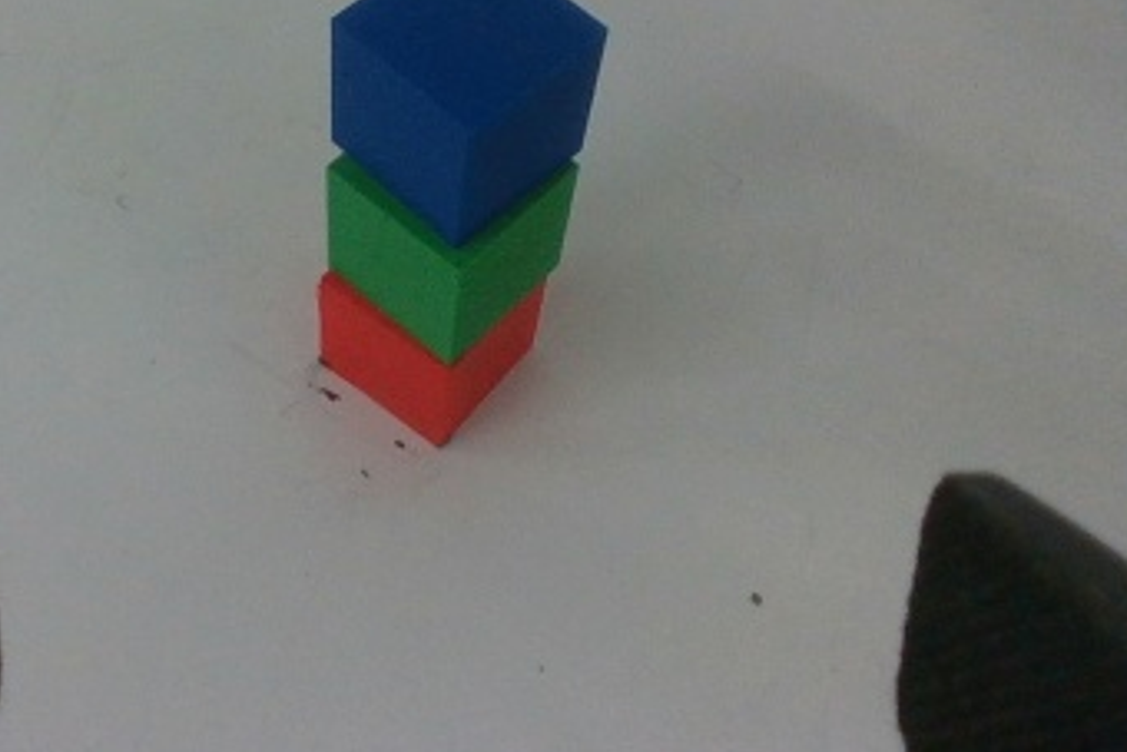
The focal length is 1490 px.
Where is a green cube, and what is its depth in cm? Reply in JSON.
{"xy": [445, 289], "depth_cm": 39.5}
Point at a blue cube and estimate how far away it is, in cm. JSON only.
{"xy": [469, 48], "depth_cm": 36.3}
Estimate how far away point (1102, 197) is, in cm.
54.6
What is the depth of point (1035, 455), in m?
0.479
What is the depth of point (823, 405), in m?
0.485
